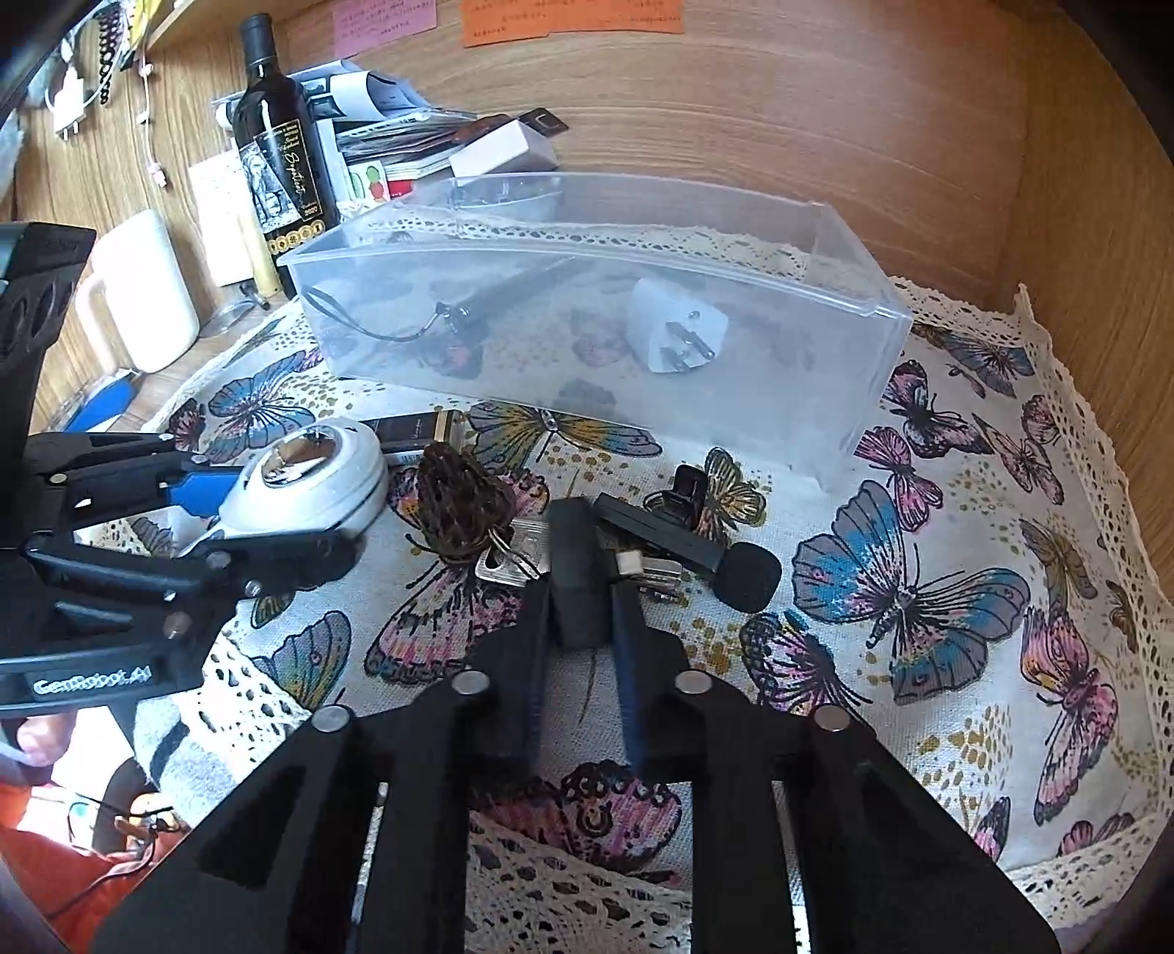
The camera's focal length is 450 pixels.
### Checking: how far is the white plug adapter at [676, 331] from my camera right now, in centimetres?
~13.7 centimetres

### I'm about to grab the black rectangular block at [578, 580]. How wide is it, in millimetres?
~17 millimetres

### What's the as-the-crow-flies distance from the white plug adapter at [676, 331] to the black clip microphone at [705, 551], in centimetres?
~7.0 centimetres

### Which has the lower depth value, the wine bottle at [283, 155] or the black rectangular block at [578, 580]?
The black rectangular block

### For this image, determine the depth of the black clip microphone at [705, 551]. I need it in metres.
~0.122 metres

